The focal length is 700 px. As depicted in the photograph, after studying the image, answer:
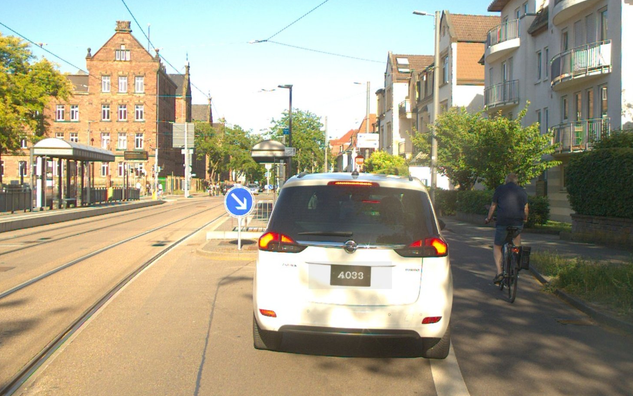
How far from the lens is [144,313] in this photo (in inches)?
329

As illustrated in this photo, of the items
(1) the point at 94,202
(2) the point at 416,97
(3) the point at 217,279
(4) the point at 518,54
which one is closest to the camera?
(3) the point at 217,279

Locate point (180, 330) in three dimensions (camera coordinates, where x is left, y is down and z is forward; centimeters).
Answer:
(144, 133, 745)

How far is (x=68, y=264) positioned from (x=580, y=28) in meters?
22.9

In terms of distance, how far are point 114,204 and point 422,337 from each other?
3624cm

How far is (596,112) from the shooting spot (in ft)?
88.1

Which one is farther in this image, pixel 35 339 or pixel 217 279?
pixel 217 279

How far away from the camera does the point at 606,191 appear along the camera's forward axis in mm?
17128

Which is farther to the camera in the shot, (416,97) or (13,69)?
(416,97)

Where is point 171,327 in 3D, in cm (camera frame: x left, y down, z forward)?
(157, 133, 757)

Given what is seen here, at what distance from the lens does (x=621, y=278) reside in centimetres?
844

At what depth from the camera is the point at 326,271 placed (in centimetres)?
599

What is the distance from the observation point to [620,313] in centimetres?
857

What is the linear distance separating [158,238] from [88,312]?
11603 mm

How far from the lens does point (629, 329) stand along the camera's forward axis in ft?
26.5

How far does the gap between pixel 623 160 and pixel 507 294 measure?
7.77 meters

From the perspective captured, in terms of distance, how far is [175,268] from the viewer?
12800 millimetres

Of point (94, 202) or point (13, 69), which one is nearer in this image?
point (94, 202)

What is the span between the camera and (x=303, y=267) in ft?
19.3

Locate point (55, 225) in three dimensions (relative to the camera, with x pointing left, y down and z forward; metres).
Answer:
(9.60, 0.97, 25.85)

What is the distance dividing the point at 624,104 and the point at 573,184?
298 inches

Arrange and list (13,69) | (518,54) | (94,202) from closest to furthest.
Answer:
1. (518,54)
2. (94,202)
3. (13,69)

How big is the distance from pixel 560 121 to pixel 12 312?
1039 inches
